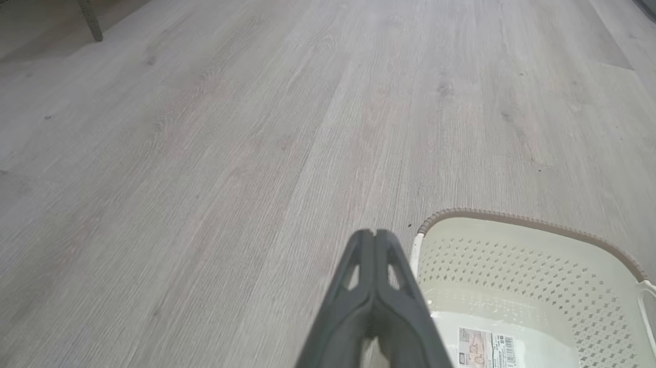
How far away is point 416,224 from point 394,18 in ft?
2.924

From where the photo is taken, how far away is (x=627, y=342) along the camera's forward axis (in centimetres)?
41.2

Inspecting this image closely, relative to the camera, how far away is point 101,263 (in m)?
0.614

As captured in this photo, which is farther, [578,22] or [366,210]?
[578,22]

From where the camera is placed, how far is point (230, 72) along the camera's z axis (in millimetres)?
986

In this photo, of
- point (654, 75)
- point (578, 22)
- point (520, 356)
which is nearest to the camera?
point (520, 356)

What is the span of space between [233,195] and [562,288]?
56.8 centimetres

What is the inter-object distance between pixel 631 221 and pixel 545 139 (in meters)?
0.275

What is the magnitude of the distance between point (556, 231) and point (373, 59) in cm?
75.9

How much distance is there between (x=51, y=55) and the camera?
1009mm

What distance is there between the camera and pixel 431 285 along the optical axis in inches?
21.91

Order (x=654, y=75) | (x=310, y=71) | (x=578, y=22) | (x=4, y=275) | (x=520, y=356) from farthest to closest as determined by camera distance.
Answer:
(x=578, y=22) → (x=654, y=75) → (x=310, y=71) → (x=4, y=275) → (x=520, y=356)

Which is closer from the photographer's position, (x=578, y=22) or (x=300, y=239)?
(x=300, y=239)

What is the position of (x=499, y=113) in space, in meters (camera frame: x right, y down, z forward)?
(0.442, -0.186, 0.932)

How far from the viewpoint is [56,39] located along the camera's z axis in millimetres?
1060

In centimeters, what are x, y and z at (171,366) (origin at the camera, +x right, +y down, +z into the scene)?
(-20.2, 23.6, 50.9)

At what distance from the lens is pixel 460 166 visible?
2.575 ft

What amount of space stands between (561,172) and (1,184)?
42.99 inches

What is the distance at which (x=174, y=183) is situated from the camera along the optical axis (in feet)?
2.386

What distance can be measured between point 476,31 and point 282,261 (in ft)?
3.617

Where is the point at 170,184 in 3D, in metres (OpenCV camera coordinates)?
(-0.281, 0.002, 0.725)

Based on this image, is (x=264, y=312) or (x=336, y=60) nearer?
(x=264, y=312)

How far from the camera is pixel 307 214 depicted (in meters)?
0.684
